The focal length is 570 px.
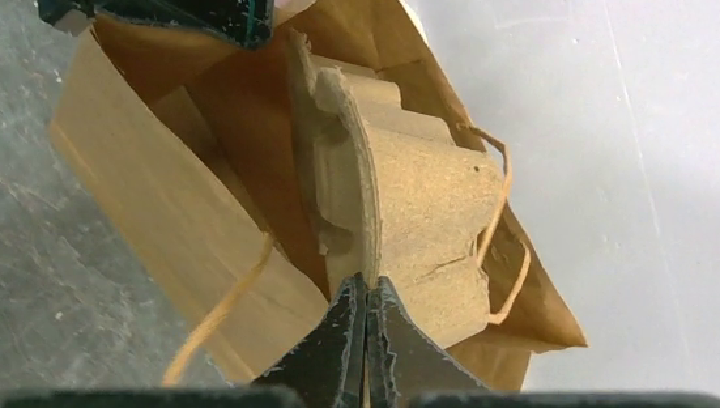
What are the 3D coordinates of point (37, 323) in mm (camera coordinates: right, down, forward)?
(-243, 90, 426)

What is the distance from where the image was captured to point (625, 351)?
66.2 cm

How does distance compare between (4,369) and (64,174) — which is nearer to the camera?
(4,369)

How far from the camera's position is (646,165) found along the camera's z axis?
590 mm

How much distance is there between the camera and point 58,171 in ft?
1.472

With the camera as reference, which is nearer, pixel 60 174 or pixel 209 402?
pixel 209 402

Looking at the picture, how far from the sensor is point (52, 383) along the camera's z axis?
42.7cm

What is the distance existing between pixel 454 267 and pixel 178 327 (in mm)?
380

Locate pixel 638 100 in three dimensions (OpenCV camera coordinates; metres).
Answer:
(0.288, -0.107, 0.579)

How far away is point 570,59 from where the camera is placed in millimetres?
617

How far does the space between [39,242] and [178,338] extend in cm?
13.6

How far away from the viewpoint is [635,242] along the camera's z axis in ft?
2.031

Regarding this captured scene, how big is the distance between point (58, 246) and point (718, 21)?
601mm

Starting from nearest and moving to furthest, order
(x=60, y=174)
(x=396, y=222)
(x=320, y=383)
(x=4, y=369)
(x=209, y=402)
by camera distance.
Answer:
(x=209, y=402)
(x=320, y=383)
(x=396, y=222)
(x=4, y=369)
(x=60, y=174)

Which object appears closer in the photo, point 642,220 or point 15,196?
point 15,196

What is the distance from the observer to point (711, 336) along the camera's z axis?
0.587 meters

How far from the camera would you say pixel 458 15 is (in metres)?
0.699

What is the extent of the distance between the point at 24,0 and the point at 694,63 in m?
0.589

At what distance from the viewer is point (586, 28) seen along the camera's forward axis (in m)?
0.596

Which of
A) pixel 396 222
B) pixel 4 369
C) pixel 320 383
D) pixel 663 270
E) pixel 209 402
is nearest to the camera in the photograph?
pixel 209 402

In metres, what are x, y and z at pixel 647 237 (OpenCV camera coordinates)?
(0.315, 0.037, 0.608)

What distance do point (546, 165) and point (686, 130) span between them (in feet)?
0.516

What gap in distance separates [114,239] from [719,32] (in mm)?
566
